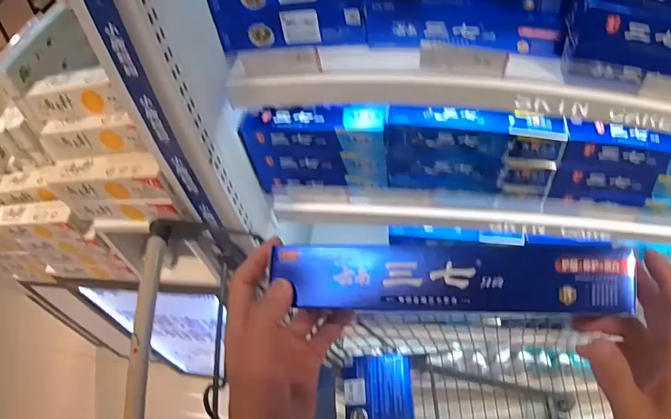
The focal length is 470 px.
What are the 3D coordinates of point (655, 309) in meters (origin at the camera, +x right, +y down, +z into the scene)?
(0.197, 0.057, 0.237)

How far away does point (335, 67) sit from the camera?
1.769 ft

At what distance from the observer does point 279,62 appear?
21.07 inches

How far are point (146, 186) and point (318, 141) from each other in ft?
0.798

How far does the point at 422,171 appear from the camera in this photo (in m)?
0.649

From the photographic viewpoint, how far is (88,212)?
689mm

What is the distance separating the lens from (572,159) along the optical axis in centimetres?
56.8

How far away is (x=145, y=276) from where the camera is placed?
22.41 inches

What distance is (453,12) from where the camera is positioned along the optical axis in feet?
1.605

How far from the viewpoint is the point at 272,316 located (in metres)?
0.291

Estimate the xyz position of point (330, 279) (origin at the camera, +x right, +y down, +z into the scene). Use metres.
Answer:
(-0.003, 0.043, 0.291)

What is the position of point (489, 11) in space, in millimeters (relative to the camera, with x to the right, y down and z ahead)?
(163, -230, 479)

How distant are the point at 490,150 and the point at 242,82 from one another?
0.320 meters

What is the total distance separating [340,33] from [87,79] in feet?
1.126

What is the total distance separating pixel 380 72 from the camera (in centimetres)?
52.3
